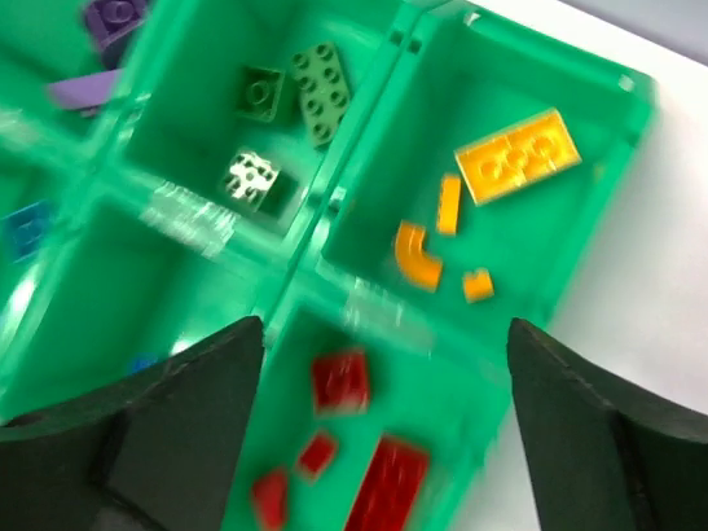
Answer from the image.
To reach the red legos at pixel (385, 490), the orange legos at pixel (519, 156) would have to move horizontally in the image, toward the left.
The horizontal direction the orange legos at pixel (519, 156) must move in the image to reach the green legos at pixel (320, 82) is left.
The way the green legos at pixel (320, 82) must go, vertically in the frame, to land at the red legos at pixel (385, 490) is down.
